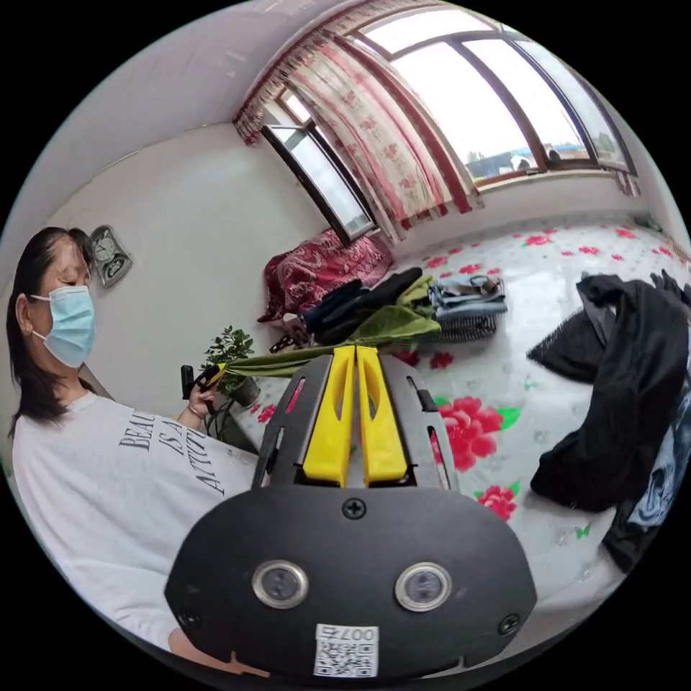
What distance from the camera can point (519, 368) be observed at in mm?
443

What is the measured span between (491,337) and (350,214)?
1.854 metres

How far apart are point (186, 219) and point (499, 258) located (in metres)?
2.345

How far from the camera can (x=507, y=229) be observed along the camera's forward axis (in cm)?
111.7

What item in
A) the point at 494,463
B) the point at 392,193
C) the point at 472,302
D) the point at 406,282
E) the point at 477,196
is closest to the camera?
the point at 494,463

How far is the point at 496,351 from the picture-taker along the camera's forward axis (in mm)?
534

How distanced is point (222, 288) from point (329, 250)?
95.4 centimetres

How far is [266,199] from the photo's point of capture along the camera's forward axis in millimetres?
1609

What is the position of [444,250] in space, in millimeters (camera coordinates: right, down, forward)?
(815, -839, 1430)

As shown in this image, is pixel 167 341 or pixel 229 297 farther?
pixel 229 297

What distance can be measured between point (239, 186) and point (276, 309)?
1363mm

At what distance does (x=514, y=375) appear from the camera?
1.442ft

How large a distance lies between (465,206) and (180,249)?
7.456ft

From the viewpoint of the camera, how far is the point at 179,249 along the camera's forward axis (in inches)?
46.04

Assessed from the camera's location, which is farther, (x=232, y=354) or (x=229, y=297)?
(x=229, y=297)

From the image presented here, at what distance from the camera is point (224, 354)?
3.657ft

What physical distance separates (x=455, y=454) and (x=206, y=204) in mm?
2316

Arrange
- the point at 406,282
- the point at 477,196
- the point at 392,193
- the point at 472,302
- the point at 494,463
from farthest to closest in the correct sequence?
the point at 392,193 → the point at 477,196 → the point at 406,282 → the point at 472,302 → the point at 494,463

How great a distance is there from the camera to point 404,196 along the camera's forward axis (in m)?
1.363

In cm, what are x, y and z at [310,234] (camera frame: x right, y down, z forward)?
(-37.7, -127.5, 194.8)

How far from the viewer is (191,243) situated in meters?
1.231

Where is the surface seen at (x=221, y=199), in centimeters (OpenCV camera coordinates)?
(-114.3, -140.5, 133.1)

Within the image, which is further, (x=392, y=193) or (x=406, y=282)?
(x=392, y=193)
